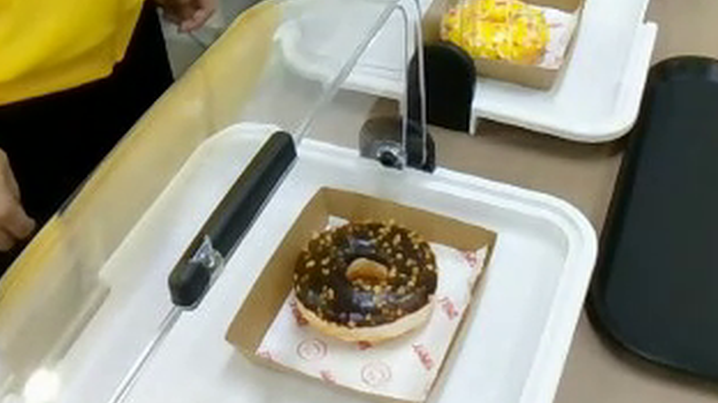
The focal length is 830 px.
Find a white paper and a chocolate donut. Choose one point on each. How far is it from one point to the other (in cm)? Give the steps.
White paper: pixel (399, 367), depth ≈ 50.7 cm
Chocolate donut: pixel (362, 275), depth ≈ 52.9 cm
Difference in the image plane ≈ 6.0 cm
Depth difference = 52.9 - 50.7 = 2.2 cm
Total distance = sqrt(difference in the image plane^2 + depth difference^2) = sqrt(6.0^2 + 2.2^2) = 6.4 cm
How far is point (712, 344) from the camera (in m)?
0.515
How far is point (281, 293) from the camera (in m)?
0.535
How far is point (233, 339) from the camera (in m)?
0.494
